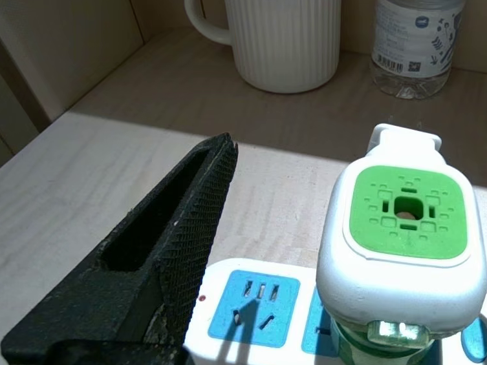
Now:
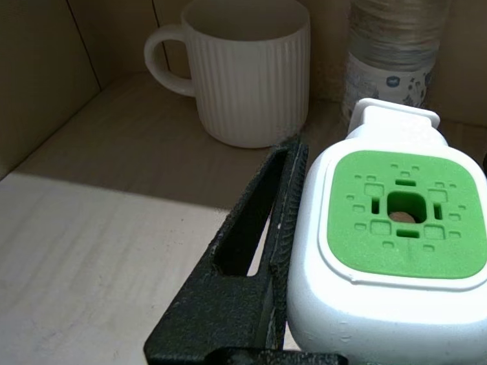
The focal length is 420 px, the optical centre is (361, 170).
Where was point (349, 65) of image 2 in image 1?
[379, 9]
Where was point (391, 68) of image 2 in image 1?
[420, 8]
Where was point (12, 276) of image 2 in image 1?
[70, 197]
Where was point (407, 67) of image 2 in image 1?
[436, 7]
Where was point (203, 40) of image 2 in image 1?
out of view
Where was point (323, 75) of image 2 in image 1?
[354, 26]
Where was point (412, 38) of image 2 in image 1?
out of view
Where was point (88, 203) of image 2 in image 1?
[134, 138]
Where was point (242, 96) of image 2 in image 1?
[276, 38]
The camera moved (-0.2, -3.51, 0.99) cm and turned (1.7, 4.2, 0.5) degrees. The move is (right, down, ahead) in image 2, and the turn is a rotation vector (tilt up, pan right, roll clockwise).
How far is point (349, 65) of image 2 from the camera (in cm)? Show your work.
Match in image 1: (379, 9)
Lens distortion: small
With the camera's turn undone = (379, 9) rotated by (-1.7, -4.2, -0.5) degrees = (347, 23)
Shift in y = 23 - 65 = -42 px
Pixels from centre = 23 - 170 = -147 px
Depth = (focal length · move down - pixels from centre · move ahead) / shift = (420 · (-3.51) - (-147) · 0.99) / (-42) = (-1474.2 - (-145.53)) / (-42) = -1328.67 / (-42) = 31.6 cm
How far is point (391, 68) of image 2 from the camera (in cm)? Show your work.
Match in image 1: (420, 8)
Lens distortion: small
With the camera's turn undone = (420, 8) rotated by (-1.7, -4.2, -0.5) degrees = (387, 23)
Shift in y = 23 - 68 = -45 px
Pixels from centre = 23 - 170 = -147 px
Depth = (focal length · move down - pixels from centre · move ahead) / shift = (420 · (-3.51) - (-147) · 0.99) / (-45) = (-1474.2 - (-145.53)) / (-45) = -1328.67 / (-45) = 29.5 cm
